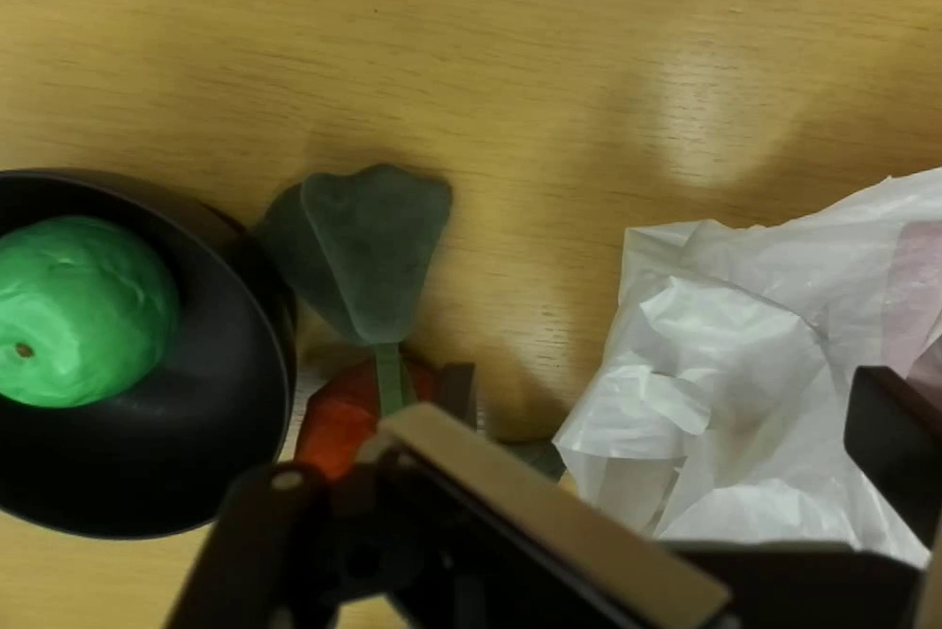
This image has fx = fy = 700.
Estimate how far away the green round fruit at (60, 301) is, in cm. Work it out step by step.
Actual size ≈ 7.5 cm
Opposite edges: (35, 224), (94, 401)
Size in pixels = √((94 − 35)² + (401 − 224)²) = 187 px
Depth = focal length × actual size ÷ size in pixels = 700 × 7.5 ÷ 187 = 28.1 cm
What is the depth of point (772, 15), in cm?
29.2
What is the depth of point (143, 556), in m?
0.419
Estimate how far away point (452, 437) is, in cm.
11.1
